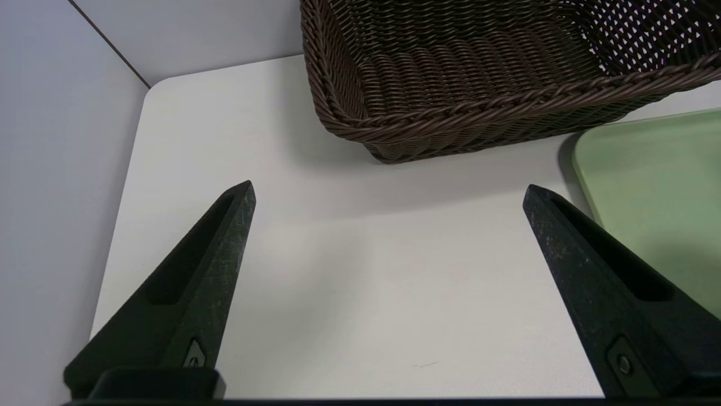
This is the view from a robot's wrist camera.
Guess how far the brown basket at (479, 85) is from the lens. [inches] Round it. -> 14
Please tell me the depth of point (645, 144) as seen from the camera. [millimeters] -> 312
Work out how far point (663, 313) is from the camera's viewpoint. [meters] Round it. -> 0.07
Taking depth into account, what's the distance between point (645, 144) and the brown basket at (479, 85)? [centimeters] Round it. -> 15
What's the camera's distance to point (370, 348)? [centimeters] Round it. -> 27
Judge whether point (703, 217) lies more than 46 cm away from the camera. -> No
